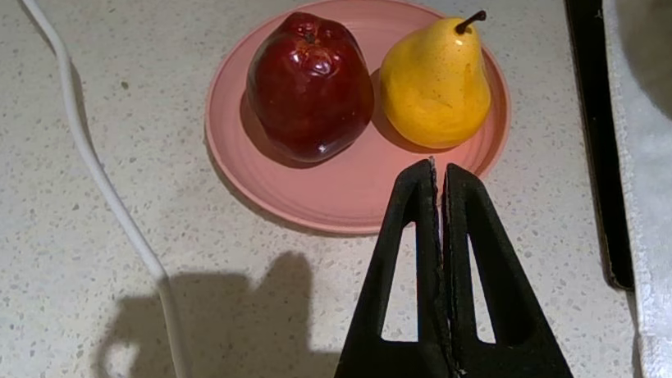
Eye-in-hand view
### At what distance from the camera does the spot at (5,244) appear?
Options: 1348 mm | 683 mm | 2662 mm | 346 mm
346 mm

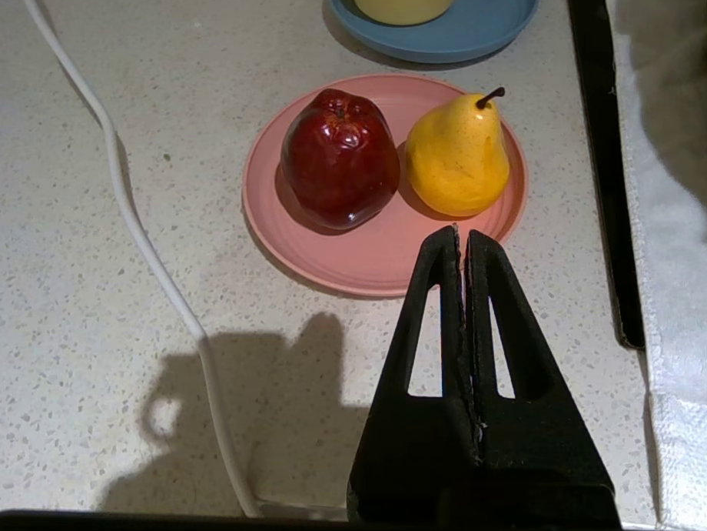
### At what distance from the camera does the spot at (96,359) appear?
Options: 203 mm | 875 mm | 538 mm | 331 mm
331 mm

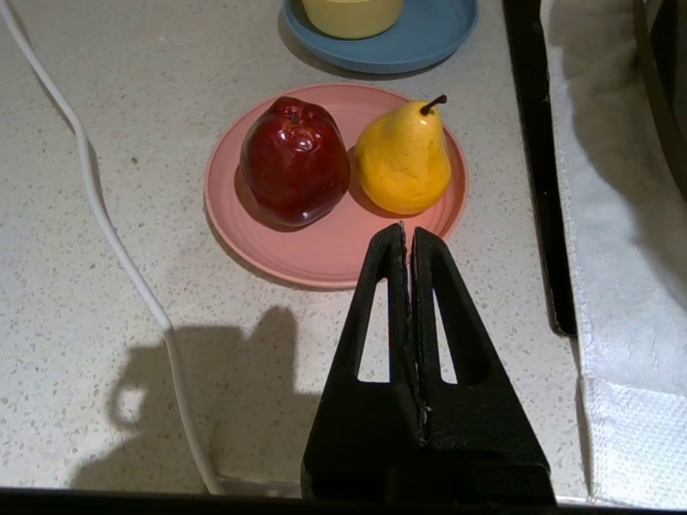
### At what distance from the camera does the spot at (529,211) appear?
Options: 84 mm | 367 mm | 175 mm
367 mm

